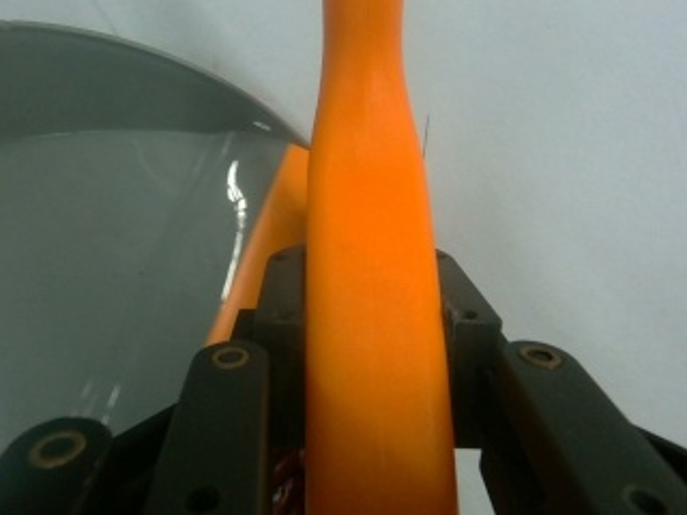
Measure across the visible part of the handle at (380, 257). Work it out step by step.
Actual size ≈ 2.2 cm
Endpoints: (308, 257), (434, 257)
Size in pixels = 434 - 308 = 126 px
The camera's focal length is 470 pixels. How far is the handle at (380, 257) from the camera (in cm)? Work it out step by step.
Depth = focal length × actual size / size in pixels = 470 × 2.2 / 126 = 8.2 cm
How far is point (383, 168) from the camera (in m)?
0.09
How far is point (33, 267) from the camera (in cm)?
14.8
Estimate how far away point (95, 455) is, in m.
0.06
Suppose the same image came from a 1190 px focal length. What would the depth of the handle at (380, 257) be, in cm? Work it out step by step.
Depth = focal length × actual size / size in pixels = 1190 × 2.2 / 126 = 20.8 cm
